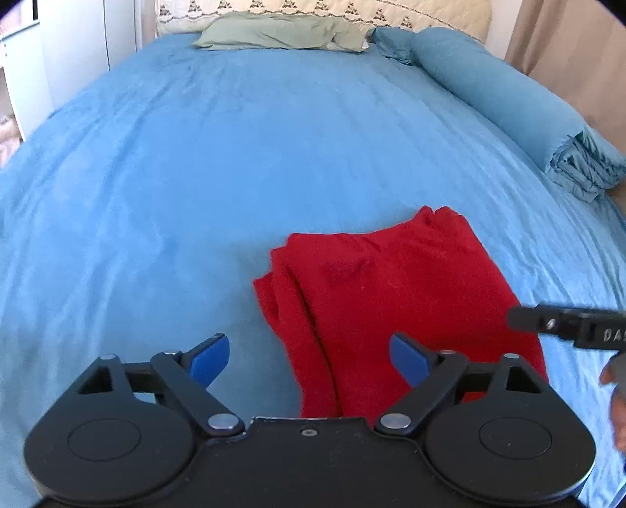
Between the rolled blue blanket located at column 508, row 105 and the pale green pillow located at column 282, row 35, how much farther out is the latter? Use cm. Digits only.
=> 29.1
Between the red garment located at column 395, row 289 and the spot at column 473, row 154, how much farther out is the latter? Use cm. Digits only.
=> 22.9
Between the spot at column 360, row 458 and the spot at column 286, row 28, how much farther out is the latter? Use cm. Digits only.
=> 74.9
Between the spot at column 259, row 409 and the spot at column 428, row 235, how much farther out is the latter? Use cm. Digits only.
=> 10.1
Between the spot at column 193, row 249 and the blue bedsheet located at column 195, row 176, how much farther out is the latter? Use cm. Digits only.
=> 6.6
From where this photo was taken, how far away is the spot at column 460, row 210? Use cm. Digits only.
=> 35.0
